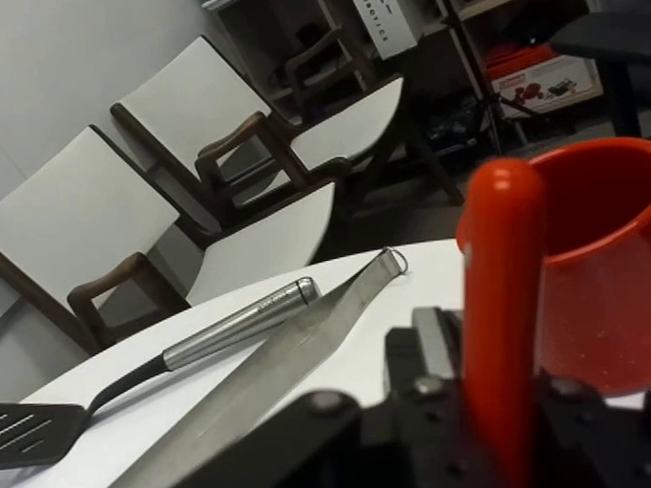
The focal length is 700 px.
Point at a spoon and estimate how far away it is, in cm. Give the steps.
Position in the image: (501, 323)
Edge pixels: (462, 335), (535, 335)
Apparent span = 535 - 462 = 73 px
Actual span: about 1.2 cm
Depth = focal length * actual span / apparent span = 700 * 1.2 / 73 = 11.5 cm
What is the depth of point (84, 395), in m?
0.585
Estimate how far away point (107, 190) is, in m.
1.760
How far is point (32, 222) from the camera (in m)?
1.585
